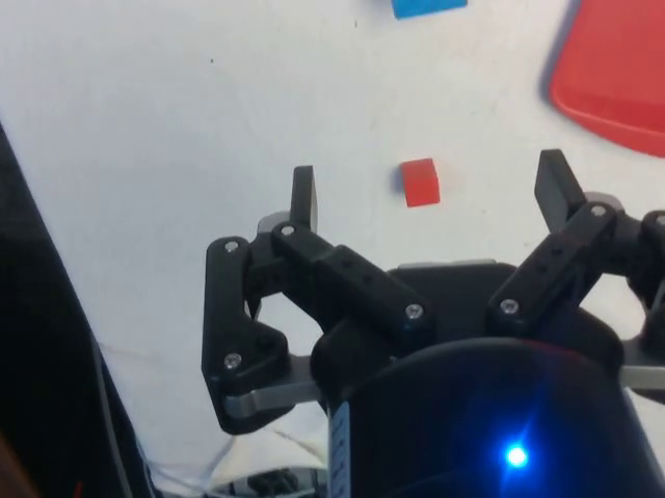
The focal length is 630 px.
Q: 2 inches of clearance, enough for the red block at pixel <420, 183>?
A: yep
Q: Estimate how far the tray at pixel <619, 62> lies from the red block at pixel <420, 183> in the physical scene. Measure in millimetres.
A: 179 millimetres
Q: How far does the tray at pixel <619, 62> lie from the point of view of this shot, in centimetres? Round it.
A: 50 centimetres
